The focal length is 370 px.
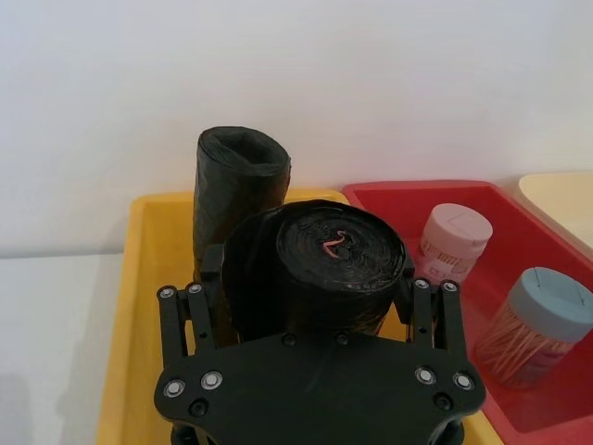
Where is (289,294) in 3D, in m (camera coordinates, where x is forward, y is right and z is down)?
(0.141, -0.002, 0.027)

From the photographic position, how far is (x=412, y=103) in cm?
33.0

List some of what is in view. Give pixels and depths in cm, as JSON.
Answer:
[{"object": "garbage bag", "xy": [315, 260], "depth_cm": 14.2}]

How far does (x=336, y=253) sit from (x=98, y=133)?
0.242m

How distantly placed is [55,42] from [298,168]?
0.209 m

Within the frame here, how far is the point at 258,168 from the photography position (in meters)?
0.184

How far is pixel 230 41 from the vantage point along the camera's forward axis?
26.8cm

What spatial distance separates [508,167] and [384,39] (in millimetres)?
225

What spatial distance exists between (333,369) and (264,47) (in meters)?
0.243

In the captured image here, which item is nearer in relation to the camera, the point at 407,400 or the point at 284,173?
the point at 407,400

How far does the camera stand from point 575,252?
13.31 inches

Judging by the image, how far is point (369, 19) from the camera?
275 mm

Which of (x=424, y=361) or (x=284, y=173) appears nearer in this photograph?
(x=424, y=361)

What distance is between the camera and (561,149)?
1.371 feet

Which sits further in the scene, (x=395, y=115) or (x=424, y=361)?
(x=395, y=115)

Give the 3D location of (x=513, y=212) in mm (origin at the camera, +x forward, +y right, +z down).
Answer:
(397, 239, -12)

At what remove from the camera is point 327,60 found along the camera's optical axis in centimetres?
29.0

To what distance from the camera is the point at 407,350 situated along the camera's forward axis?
0.118 metres
